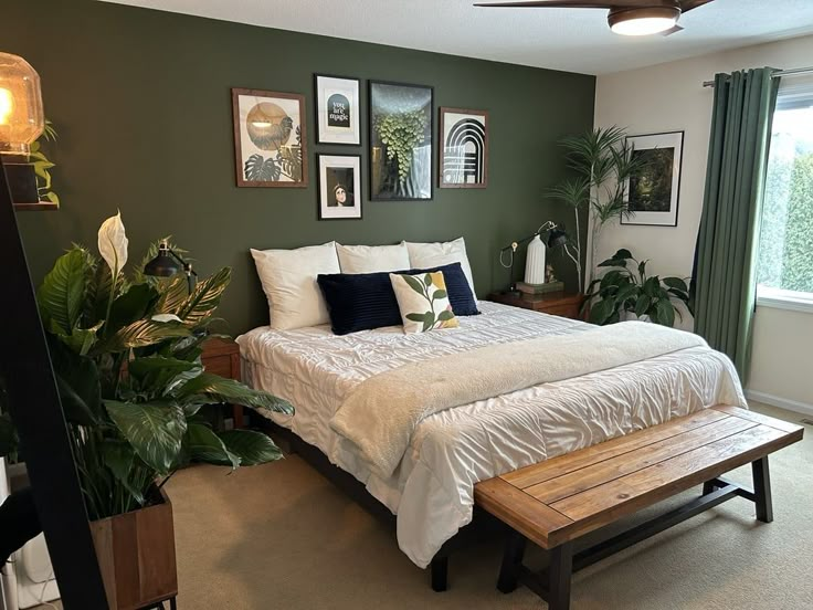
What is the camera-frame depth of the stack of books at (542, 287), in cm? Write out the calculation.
Opposite edges: (515, 288), (563, 288)
True size parallel to the image plane ≈ 37.7 cm
Size in pixels = 563 - 515 = 48 px
Focal length ≈ 610 px
Depth = focal length * true size / size in pixels = 610 * 37.7 / 48 = 479.1 cm
